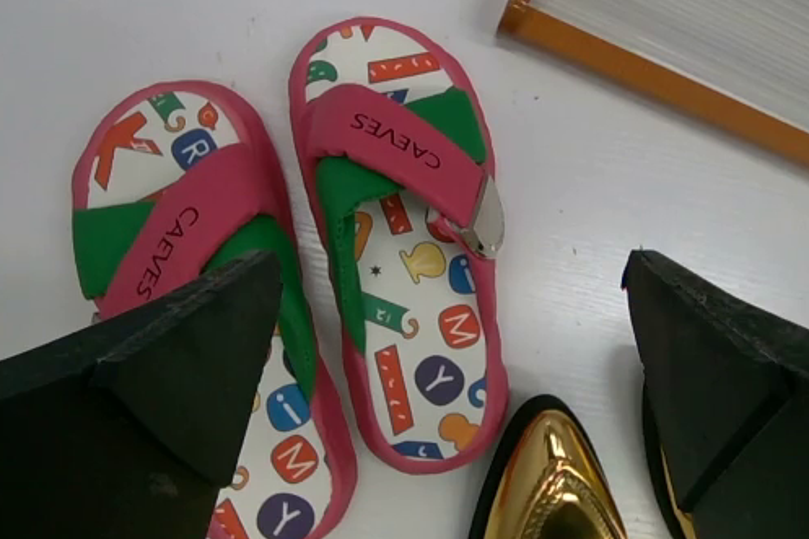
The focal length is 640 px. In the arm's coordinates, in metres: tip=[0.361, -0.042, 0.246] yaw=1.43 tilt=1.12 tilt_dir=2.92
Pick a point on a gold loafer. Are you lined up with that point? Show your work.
Gold loafer: pixel (546, 517)
Going straight down, the gripper lands at: (405, 301)
Error right in the picture ≈ 0.073 m
Error up in the picture ≈ -0.108 m
Picture right, in the arm's axes = (cos(yaw), sin(yaw)) = (cos(1.43), sin(1.43)) = (0.140, 0.990)
Picture up, in the arm's axes = (-sin(yaw), cos(yaw)) = (-0.990, 0.140)
Move = error right · picture right + error up · picture up = 0.073 · (0.140, 0.990) + (-0.108) · (-0.990, 0.140) = (0.117, 0.057) m
Target = tip + move = (0.361, -0.042) + (0.117, 0.057) = (0.478, 0.015) m
Distance to move = √(0.117² + 0.057²) = 0.130 m
Lined up (within 0.02 m)? 0.130 ≥ 0.02, so no
